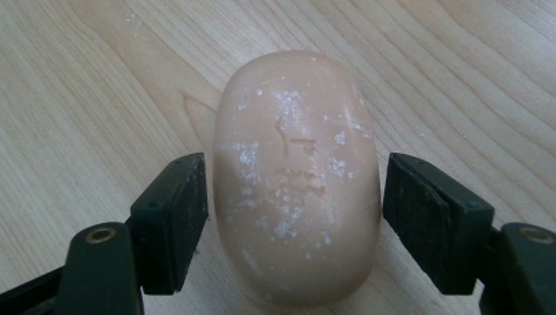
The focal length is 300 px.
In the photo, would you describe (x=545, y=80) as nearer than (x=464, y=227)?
No

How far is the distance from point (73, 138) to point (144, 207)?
97mm

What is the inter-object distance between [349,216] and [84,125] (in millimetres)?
124

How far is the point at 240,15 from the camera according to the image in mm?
139

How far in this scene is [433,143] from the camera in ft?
0.397

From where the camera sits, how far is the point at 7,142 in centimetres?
13.5

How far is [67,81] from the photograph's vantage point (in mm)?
139

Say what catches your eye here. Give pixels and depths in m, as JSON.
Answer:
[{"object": "pale peach oval soap bar", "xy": [294, 179], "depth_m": 0.080}]

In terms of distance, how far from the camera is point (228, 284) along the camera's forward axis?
4.55 inches

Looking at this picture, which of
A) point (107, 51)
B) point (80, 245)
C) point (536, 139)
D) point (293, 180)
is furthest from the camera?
point (107, 51)

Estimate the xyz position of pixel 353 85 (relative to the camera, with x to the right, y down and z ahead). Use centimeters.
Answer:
(2.3, -2.2, 9.1)

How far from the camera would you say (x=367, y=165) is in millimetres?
83

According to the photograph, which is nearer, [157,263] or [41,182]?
[157,263]

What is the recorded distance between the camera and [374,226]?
0.084m

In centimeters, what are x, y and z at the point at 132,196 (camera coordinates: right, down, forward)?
(-6.2, 1.6, 12.6)

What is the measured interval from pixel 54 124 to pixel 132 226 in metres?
0.106

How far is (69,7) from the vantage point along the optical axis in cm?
14.8

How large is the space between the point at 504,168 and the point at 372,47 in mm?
72
